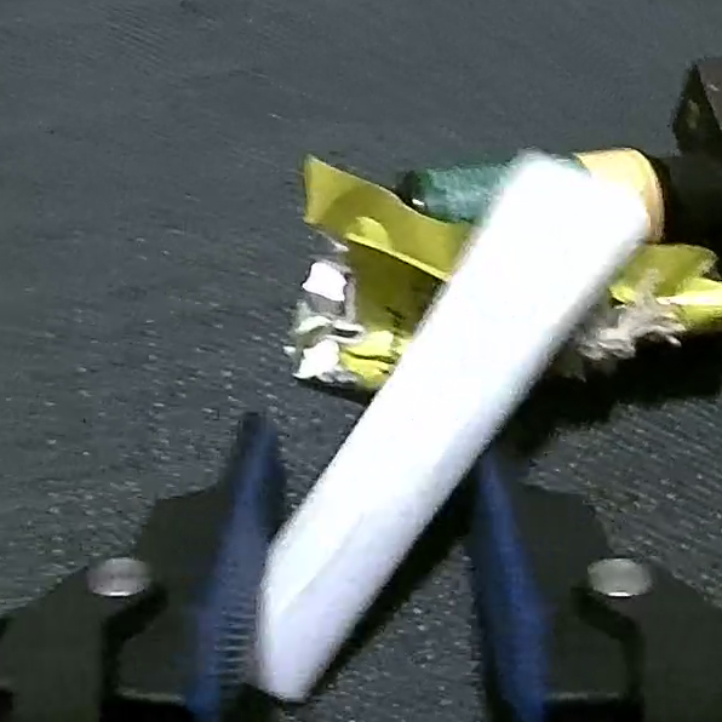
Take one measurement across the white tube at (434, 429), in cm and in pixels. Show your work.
Actual size: about 1.8 cm
Edges: (380, 390), (475, 459)
Apparent size = sqrt((475 - 380)^2 + (459 - 390)^2) = 117 px
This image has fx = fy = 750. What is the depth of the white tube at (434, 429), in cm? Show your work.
Distance = focal length * actual size / apparent size = 750 * 1.8 / 117 = 11.5 cm
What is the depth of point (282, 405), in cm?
13.6
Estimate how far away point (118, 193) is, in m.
0.167
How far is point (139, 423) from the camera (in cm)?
13.4
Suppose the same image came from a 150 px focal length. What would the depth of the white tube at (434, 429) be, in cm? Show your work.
Distance = focal length * actual size / apparent size = 150 * 1.8 / 117 = 2.3 cm
